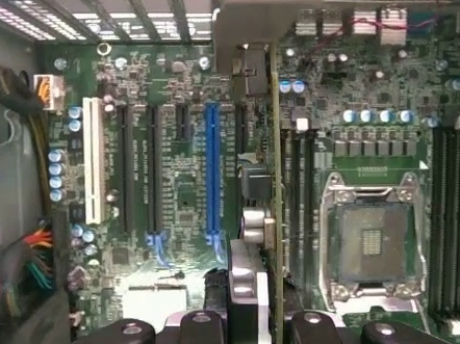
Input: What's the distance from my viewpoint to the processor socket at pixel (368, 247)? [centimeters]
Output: Around 30.0 cm.
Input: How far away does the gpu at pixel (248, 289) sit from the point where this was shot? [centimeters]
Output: Around 12.2 cm.
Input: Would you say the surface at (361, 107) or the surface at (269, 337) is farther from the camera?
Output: The surface at (361, 107).
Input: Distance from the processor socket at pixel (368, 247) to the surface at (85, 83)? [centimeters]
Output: Around 23.4 cm.
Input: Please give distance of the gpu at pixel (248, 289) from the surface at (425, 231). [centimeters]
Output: Around 22.7 cm.
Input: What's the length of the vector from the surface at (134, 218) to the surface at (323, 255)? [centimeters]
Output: Around 13.8 cm.
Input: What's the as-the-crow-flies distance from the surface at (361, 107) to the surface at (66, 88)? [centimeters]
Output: Around 20.9 cm.
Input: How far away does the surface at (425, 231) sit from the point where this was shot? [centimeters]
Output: Around 30.2 cm.
